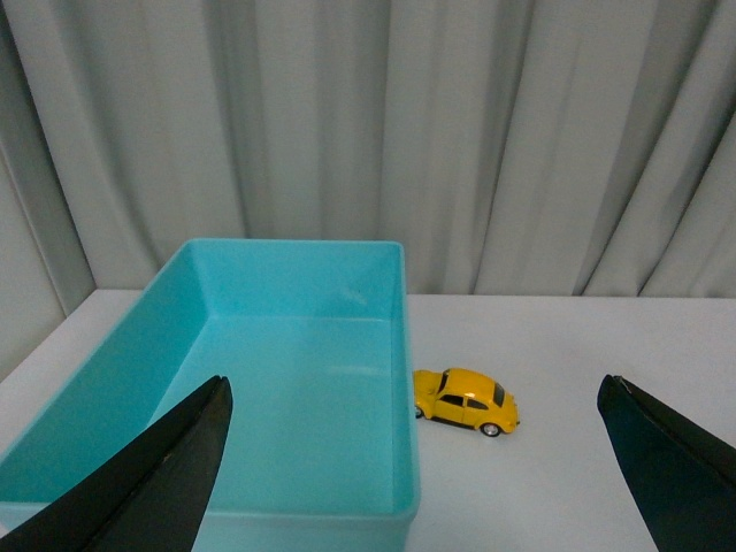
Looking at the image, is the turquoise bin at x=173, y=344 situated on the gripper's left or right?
left
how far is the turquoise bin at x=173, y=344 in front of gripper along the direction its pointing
29.0 centimeters
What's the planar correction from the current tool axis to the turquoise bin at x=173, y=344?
left 20.4 centimeters, down 21.4 centimeters
